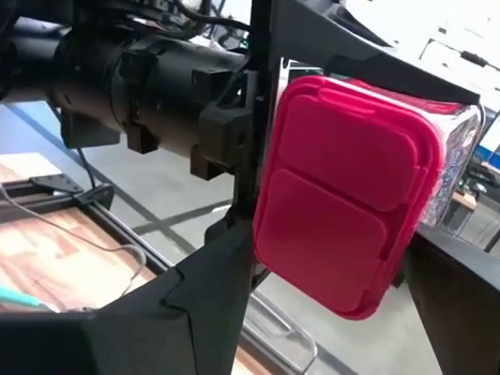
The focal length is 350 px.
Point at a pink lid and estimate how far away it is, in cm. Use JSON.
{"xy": [347, 213], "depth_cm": 9.3}
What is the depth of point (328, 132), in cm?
8.8
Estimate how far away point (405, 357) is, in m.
2.134
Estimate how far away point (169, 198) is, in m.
2.423
